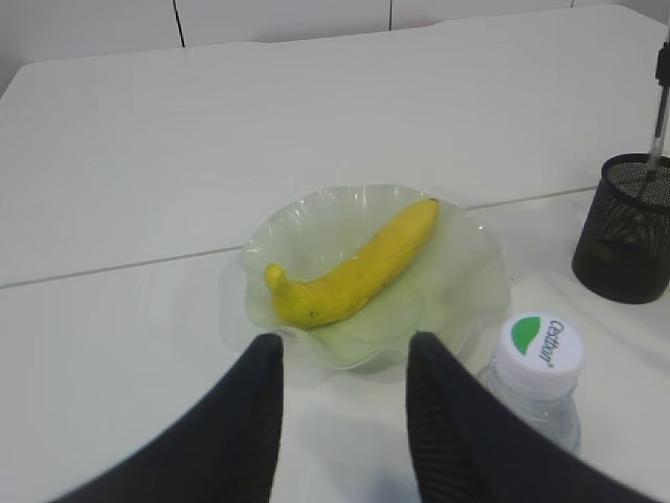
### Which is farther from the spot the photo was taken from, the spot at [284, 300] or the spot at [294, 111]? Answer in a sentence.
The spot at [294, 111] is deeper.

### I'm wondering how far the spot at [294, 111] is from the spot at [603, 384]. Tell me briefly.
Roughly 53.6 cm in a straight line.

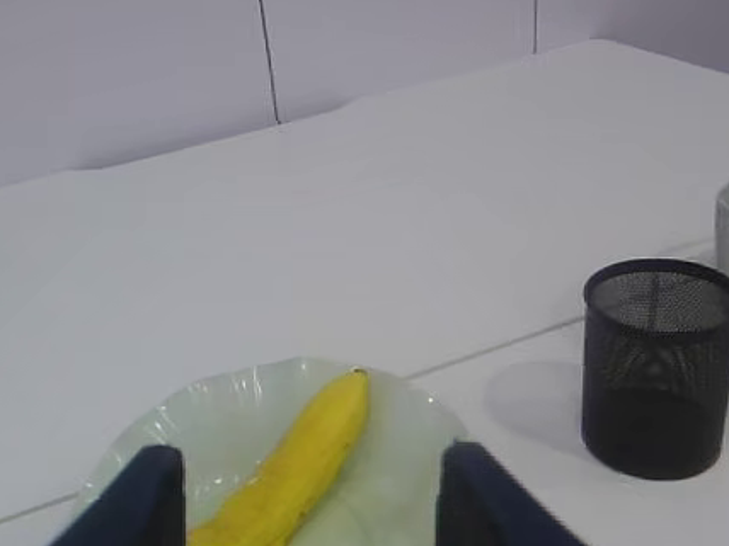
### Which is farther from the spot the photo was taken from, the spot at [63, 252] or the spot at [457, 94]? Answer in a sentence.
The spot at [457, 94] is deeper.

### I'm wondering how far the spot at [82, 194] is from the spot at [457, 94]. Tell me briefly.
Roughly 50.4 cm in a straight line.

